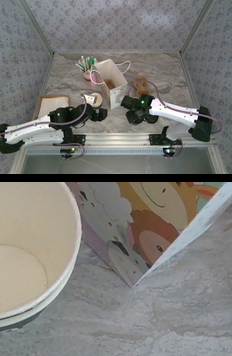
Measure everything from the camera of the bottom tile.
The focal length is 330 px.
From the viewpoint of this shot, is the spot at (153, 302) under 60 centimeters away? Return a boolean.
True
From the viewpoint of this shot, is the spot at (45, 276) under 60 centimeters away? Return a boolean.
True
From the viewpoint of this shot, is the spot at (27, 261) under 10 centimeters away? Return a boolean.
False
